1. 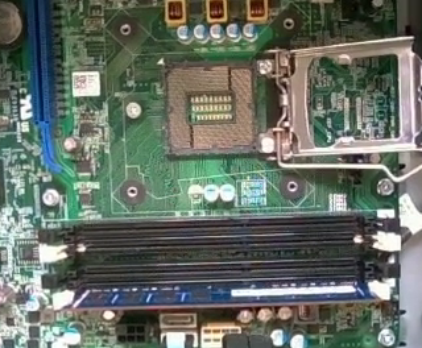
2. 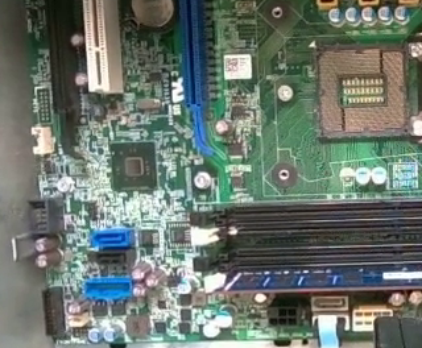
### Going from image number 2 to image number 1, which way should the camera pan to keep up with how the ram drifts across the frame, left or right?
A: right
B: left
B

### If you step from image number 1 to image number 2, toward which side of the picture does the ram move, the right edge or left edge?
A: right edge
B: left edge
A

